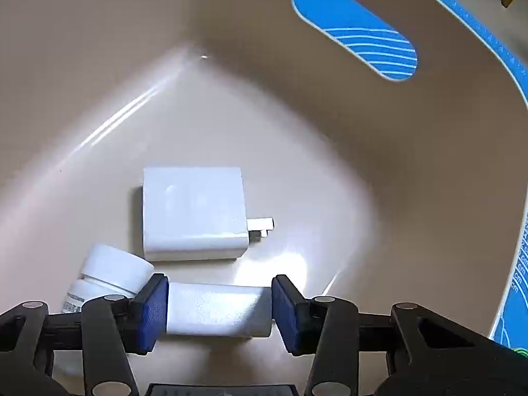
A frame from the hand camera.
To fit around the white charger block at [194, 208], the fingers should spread 4.9 centimeters.
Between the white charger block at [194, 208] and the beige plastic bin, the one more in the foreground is the white charger block.
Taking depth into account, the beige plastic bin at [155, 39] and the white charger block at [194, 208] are 11.3 centimeters apart.
